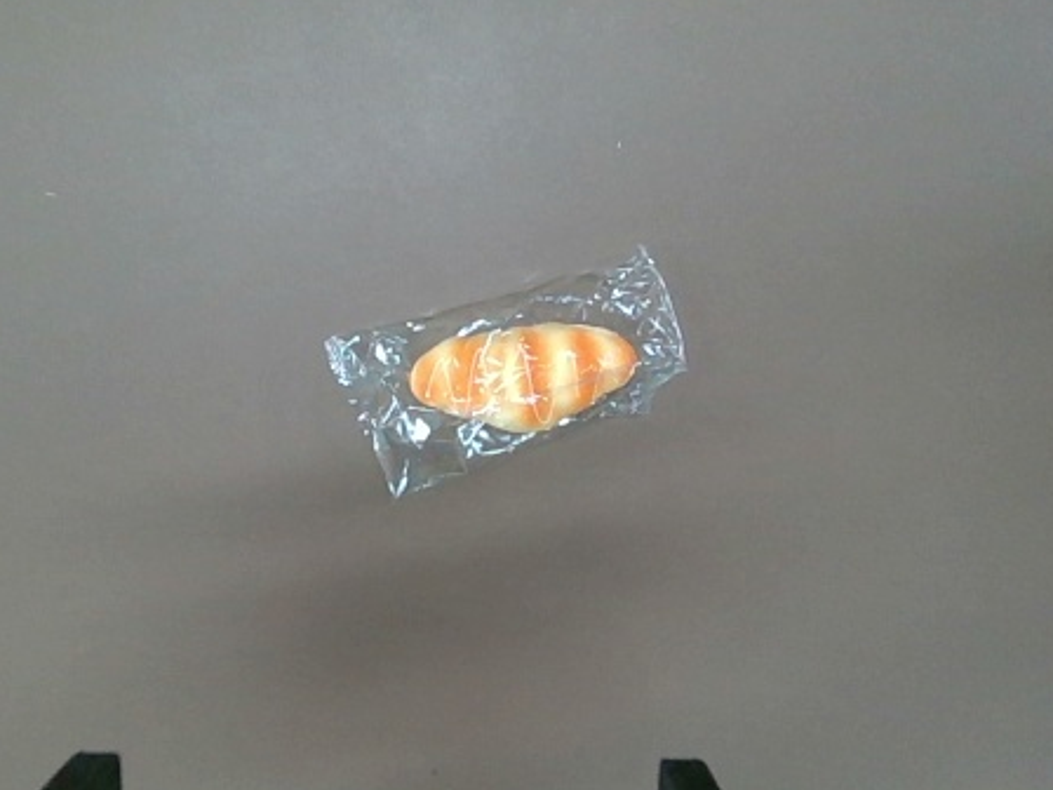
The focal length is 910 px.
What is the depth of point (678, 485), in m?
0.579
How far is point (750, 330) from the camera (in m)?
0.560
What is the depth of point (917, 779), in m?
0.620
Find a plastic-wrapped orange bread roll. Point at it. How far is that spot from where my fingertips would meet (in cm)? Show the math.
Where the fingertips would meet: pixel (383, 726), depth ≈ 16.3 cm
Plastic-wrapped orange bread roll: pixel (520, 379), depth ≈ 54.2 cm
Ahead = object depth − fingertip depth = 54.2 − 16.3 = 37.9 cm
Right of the fingertips ≈ 5.3 cm
Down from the fingertips ≈ -8.4 cm
Distance = √(ahead² + right² + down²) = √(37.9² + 5.3² + (-8.4)²) = 39.2 cm
